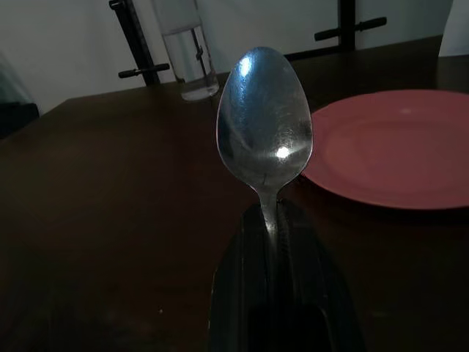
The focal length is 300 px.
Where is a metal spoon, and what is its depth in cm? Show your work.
Location: (264, 120)
Endpoints: (216, 140), (312, 140)
Apparent size = 312 − 216 = 96 px
True size ≈ 3.9 cm
Distance from the camera = focal length × true size ÷ apparent size = 300 × 3.9 ÷ 96 = 12.2 cm
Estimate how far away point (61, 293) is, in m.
0.232
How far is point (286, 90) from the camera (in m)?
0.125
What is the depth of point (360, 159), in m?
0.271
